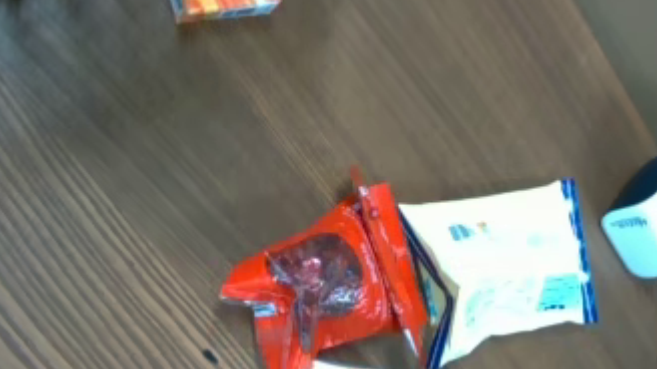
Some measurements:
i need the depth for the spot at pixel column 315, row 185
49.2 cm

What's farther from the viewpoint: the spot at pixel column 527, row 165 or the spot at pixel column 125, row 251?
the spot at pixel column 527, row 165

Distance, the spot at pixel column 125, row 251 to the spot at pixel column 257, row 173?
10.9 cm

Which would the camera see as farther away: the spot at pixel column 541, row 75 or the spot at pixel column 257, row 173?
the spot at pixel column 541, row 75

